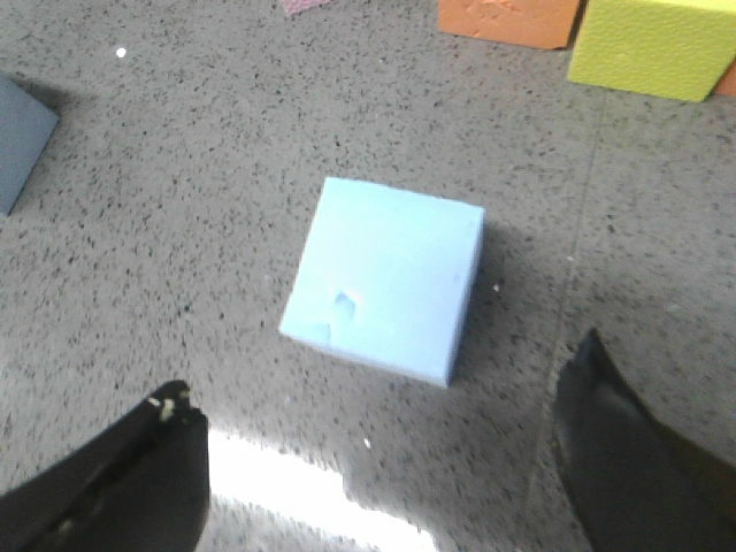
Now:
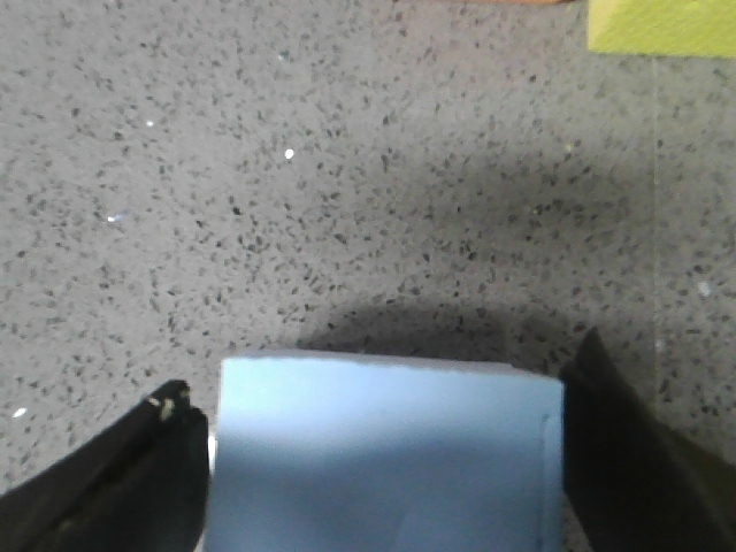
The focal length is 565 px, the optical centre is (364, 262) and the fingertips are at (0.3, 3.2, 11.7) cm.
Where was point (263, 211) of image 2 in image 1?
[353, 146]
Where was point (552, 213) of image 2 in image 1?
[525, 171]
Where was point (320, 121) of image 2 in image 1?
[396, 99]
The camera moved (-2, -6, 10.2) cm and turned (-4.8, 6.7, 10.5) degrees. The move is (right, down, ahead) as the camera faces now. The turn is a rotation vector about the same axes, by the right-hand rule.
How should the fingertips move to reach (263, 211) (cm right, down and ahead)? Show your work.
Same point in image 1: (353, 146)
Lens distortion: small
With the camera's turn undone = (353, 146) rotated by (4.8, -6.7, -10.5) degrees = (260, 105)
Shift in y = 105 - 211 = -106 px
Pixels from centre = 105 - 262 = -157 px
Depth = (focal length × move down - pixels from centre × move ahead) / shift = (565 × (-6) - (-157) × 10.2) / (-106) = (-3390 - (-1601.4)) / (-106) = -1788.6 / (-106) = 16.9 cm
Right of the camera = (x - centre x) × depth / focal length = (263 - 364) × 16.9 / 565 = -3.0 cm
Down from the camera = (y - centre y) × depth / focal length = (211 - 262) × 16.9 / 565 = -1.5 cm
From the fingertips = (right, down, depth) - fingertips = (-3.0, -1.5, 16.9) - (0.3, 3.2, 11.7) = (-3.3, -4.7, 5.2) cm
Between the fingers? no
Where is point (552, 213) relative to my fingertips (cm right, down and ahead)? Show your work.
Same point in image 1: (525, 171)
Lens distortion: small
With the camera's turn undone = (525, 171) rotated by (4.8, -6.7, -10.5) degrees = (435, 103)
Shift in x = 435 - 552 = -117 px
Pixels from centre = 435 - 364 = 71 px
Depth = (focal length × move right - pixels from centre × move ahead) / shift = (565 × (-2) - 71 × 10.2) / (-117) = (-1130 - 724.2) / (-117) = -1854.2 / (-117) = 15.8 cm
Right of the camera = (x - centre x) × depth / focal length = (552 - 364) × 15.8 / 565 = 5.3 cm
Down from the camera = (y - centre y) × depth / focal length = (213 - 262) × 15.8 / 565 = -1.4 cm
From the fingertips = (right, down, depth) - fingertips = (5.3, -1.4, 15.8) - (0.3, 3.2, 11.7) = (5.0, -4.6, 4.1) cm
Between the fingers? no
